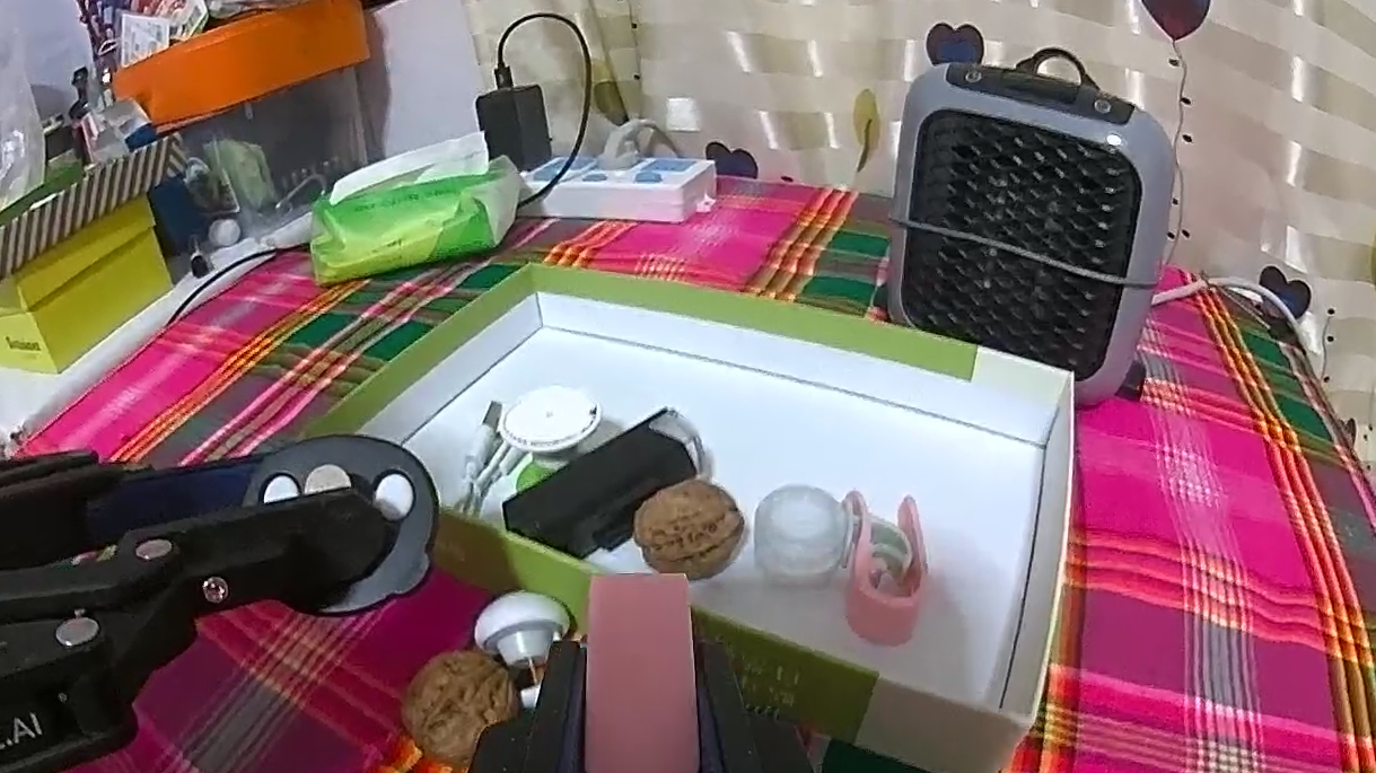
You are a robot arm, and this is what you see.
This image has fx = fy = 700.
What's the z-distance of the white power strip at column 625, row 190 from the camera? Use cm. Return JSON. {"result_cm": 43.7}
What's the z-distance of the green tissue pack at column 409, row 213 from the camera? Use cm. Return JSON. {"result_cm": 41.0}
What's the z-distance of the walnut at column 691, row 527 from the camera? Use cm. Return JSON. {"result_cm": 19.2}
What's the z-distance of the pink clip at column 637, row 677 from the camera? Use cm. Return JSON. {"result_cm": 10.7}
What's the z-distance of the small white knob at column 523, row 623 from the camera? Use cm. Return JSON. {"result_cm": 17.7}
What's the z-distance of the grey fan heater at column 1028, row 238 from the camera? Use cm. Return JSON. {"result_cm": 22.5}
